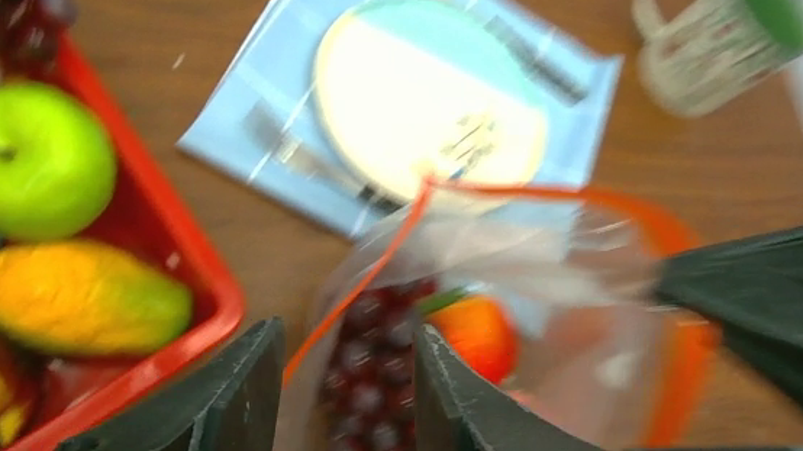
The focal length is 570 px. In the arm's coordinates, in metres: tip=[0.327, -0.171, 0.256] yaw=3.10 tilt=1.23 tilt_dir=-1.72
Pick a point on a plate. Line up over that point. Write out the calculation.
Plate: pixel (421, 93)
Spot straight below the gripper: (242, 413)
Gap right in the picture ≈ 0.122 m
Gap up in the picture ≈ 0.259 m
Picture right, in the arm's axes = (cos(yaw), sin(yaw)) = (cos(3.10), sin(3.10)) = (-0.999, 0.042)
Picture up, in the arm's axes = (-sin(yaw), cos(yaw)) = (-0.042, -0.999)
Move = gap right * picture right + gap up * picture up = 0.122 * (-0.999, 0.042) + 0.259 * (-0.042, -0.999) = (-0.133, -0.254) m
Target = tip + move = (0.327, -0.171) + (-0.133, -0.254) = (0.194, -0.425) m
Length of the move = sqrt((-0.133)^2 + (-0.254)^2) = 0.287 m
Already lined up (within 0.02 m)? 0.287 >= 0.02, so no
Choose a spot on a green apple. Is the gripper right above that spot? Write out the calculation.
Green apple: pixel (28, 155)
Spot straight below the gripper: (242, 413)
Gap right in the picture ≈ -0.122 m
Gap up in the picture ≈ 0.105 m
Picture right, in the arm's axes = (cos(yaw), sin(yaw)) = (cos(3.10), sin(3.10)) = (-0.999, 0.042)
Picture up, in the arm's axes = (-sin(yaw), cos(yaw)) = (-0.042, -0.999)
Move = gap right * picture right + gap up * picture up = -0.122 * (-0.999, 0.042) + 0.105 * (-0.042, -0.999) = (0.117, -0.110) m
Target = tip + move = (0.327, -0.171) + (0.117, -0.110) = (0.444, -0.281) m
Length of the move = sqrt(0.117^2 + (-0.110)^2) = 0.161 m
Lined up (within 0.02 m)? 0.161 >= 0.02, so no
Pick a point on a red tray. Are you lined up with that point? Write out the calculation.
Red tray: pixel (147, 221)
Spot straight below the gripper: (242, 413)
Gap right in the picture ≈ -0.070 m
Gap up in the picture ≈ 0.101 m
Picture right, in the arm's axes = (cos(yaw), sin(yaw)) = (cos(3.10), sin(3.10)) = (-0.999, 0.042)
Picture up, in the arm's axes = (-sin(yaw), cos(yaw)) = (-0.042, -0.999)
Move = gap right * picture right + gap up * picture up = -0.070 * (-0.999, 0.042) + 0.101 * (-0.042, -0.999) = (0.066, -0.104) m
Target = tip + move = (0.327, -0.171) + (0.066, -0.104) = (0.393, -0.275) m
Length of the move = sqrt(0.066^2 + (-0.104)^2) = 0.123 m
Lined up (within 0.02 m)? 0.123 >= 0.02, so no
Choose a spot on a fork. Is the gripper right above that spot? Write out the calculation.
Fork: pixel (279, 141)
Spot straight below the gripper: (242, 413)
Gap right in the picture ≈ 0.008 m
Gap up in the picture ≈ 0.192 m
Picture right, in the arm's axes = (cos(yaw), sin(yaw)) = (cos(3.10), sin(3.10)) = (-0.999, 0.042)
Picture up, in the arm's axes = (-sin(yaw), cos(yaw)) = (-0.042, -0.999)
Move = gap right * picture right + gap up * picture up = 0.008 * (-0.999, 0.042) + 0.192 * (-0.042, -0.999) = (-0.016, -0.191) m
Target = tip + move = (0.327, -0.171) + (-0.016, -0.191) = (0.311, -0.362) m
Length of the move = sqrt((-0.016)^2 + (-0.191)^2) = 0.192 m
Lined up (within 0.02 m)? 0.192 >= 0.02, so no
